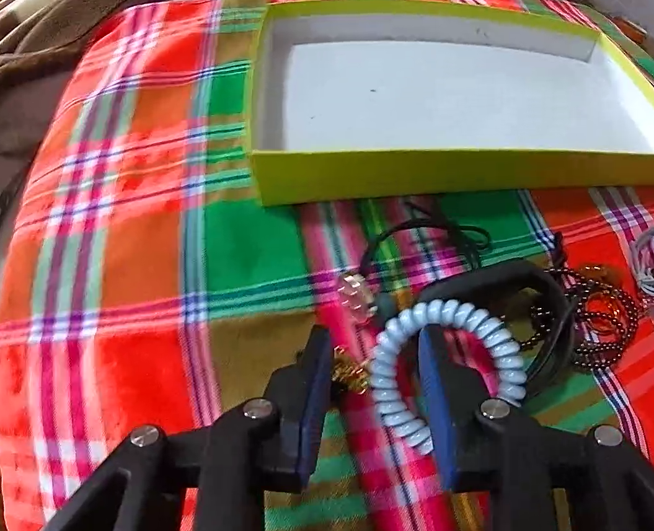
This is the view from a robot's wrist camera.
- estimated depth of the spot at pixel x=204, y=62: 22.4 cm
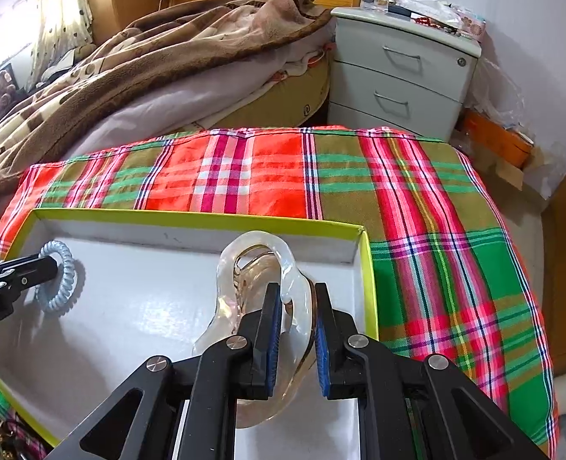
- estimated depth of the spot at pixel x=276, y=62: 52.1 cm
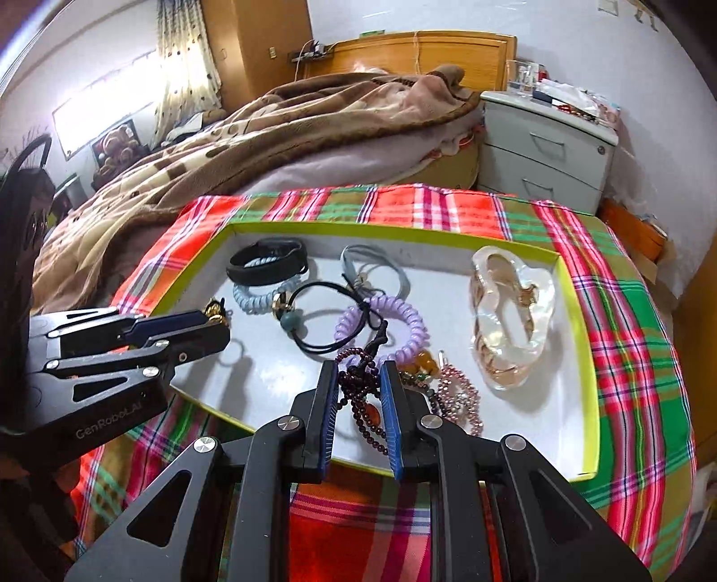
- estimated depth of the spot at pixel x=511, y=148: 59.7 cm
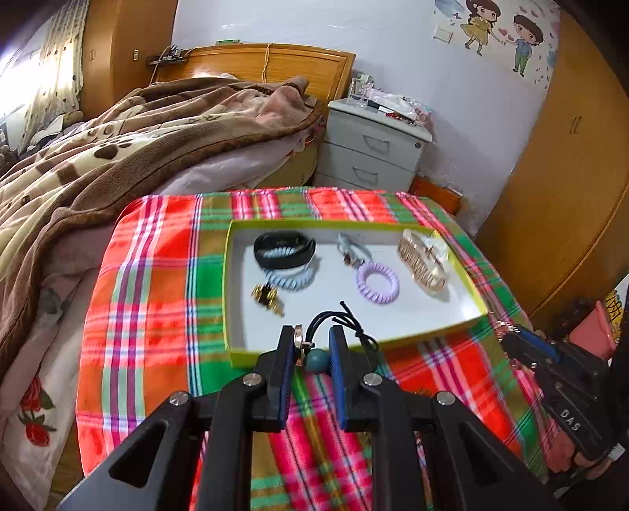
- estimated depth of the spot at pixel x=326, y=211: 33.5 cm
